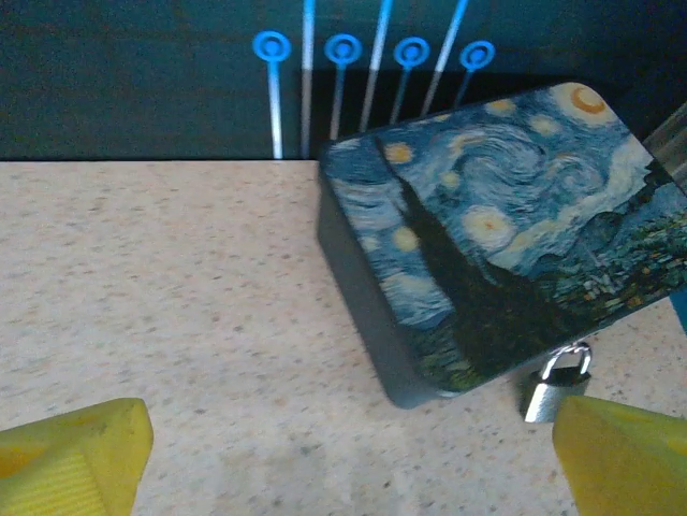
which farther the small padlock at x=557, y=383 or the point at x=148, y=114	The point at x=148, y=114.
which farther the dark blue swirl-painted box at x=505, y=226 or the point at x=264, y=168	The point at x=264, y=168.
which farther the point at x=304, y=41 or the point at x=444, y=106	The point at x=444, y=106.
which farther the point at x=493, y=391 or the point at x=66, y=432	The point at x=493, y=391.
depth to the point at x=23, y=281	23 cm.
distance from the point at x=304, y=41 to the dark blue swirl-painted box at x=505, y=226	14 cm.
